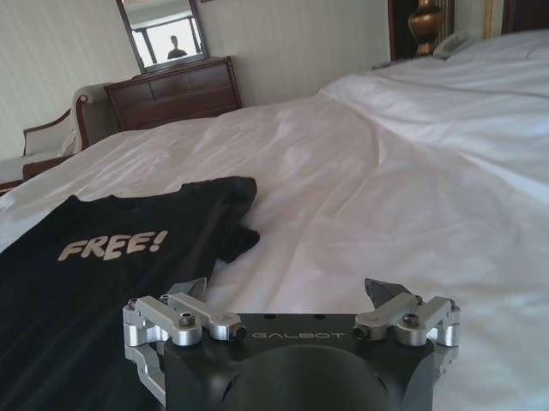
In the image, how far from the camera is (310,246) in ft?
1.386

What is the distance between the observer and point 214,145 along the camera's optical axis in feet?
3.453

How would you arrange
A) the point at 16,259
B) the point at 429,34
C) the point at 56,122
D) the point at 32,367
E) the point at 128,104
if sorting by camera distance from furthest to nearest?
the point at 56,122, the point at 128,104, the point at 429,34, the point at 16,259, the point at 32,367

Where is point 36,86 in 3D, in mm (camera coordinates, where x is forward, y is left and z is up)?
(3375, 2366, 1237)

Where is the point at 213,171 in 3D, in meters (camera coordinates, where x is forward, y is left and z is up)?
(0.789, 0.133, 0.085)

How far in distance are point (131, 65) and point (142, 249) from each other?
3.388 metres

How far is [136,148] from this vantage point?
124.6cm

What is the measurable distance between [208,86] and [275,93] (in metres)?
0.799

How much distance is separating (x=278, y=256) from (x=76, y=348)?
0.249 meters

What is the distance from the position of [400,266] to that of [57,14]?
3959 mm

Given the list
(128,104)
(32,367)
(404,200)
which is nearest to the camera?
(32,367)

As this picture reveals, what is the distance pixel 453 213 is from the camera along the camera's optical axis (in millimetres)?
441

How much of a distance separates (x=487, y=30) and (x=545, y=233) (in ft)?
6.694

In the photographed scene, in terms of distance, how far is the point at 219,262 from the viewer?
1.574 feet

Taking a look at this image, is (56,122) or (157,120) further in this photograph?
(56,122)

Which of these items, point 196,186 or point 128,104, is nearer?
point 196,186

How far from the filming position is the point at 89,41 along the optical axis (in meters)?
3.223

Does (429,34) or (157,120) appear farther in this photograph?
(157,120)

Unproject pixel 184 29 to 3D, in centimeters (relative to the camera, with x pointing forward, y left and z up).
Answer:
(319.1, 81.4, 170.9)

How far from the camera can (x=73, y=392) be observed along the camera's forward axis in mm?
308

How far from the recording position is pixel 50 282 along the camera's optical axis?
48.1cm

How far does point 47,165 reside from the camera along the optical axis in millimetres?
1727

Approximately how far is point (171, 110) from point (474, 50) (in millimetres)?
2415
